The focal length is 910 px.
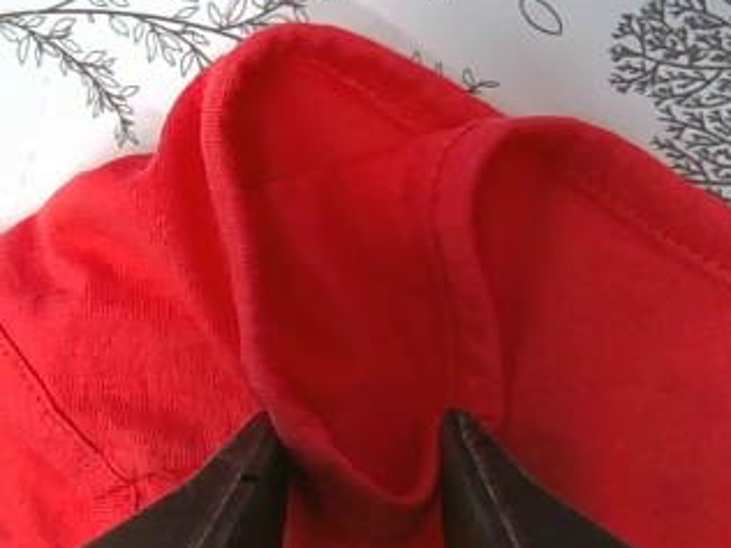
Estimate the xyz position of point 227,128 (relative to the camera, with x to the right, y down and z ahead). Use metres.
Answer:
(-0.021, -0.023, 0.143)

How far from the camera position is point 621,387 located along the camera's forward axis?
0.467 feet

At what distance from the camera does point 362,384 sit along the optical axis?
14.6 cm

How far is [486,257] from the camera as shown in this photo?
0.143 m

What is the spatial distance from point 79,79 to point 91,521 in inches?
3.30

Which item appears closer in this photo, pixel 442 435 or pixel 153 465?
pixel 442 435

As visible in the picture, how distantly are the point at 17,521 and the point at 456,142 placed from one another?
0.386 feet

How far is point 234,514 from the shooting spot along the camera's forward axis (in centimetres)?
9.6

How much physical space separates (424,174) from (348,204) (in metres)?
0.013

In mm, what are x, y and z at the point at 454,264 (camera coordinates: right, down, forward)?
(14, -1, 142)

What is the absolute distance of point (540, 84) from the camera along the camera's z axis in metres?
0.142

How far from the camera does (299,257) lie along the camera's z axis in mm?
146

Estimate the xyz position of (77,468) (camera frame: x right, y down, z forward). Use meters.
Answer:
(-0.055, 0.037, 0.171)

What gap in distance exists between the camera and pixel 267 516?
0.372ft

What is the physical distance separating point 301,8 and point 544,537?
0.097 metres

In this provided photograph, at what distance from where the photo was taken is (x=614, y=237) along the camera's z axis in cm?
14.0

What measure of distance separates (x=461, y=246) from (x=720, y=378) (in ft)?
0.146

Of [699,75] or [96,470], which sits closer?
[699,75]

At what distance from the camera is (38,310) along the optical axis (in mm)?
168

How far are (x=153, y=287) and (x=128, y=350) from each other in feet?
0.042

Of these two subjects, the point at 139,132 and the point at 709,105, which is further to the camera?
the point at 139,132
